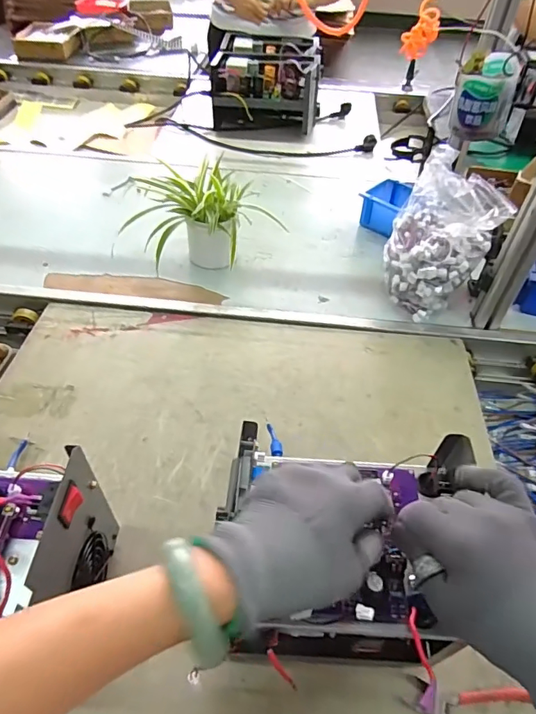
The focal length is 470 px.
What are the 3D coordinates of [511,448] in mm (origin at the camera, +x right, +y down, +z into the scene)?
(368, 138, 711)

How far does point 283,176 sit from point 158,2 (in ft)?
4.87

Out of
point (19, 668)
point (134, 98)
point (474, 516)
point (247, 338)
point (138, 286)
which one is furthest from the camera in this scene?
point (134, 98)

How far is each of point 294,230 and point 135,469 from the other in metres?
0.58

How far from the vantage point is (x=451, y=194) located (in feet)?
2.45

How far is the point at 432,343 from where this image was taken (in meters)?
0.77

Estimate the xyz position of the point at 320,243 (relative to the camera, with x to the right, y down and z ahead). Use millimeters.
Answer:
(104, -223, 927)

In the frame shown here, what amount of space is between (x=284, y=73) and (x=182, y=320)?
2.858ft

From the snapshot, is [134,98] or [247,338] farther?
[134,98]

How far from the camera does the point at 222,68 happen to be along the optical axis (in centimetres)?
121.1

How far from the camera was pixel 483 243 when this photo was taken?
0.75 m

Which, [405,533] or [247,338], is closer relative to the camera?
[405,533]

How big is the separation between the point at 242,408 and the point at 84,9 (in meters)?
1.92

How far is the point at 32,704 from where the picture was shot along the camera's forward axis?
23.3 cm

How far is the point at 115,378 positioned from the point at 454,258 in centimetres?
54.6

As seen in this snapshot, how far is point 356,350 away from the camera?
2.456ft

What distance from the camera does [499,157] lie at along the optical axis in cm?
127.3

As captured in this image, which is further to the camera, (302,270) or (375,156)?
(375,156)

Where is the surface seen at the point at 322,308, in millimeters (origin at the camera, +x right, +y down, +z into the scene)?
(93, -83, 811)

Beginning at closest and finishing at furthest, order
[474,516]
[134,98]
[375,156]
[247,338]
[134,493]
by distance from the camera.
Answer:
1. [474,516]
2. [134,493]
3. [247,338]
4. [375,156]
5. [134,98]

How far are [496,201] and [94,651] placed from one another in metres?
0.73

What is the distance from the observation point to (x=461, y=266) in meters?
0.73

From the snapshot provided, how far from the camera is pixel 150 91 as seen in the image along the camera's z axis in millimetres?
1585
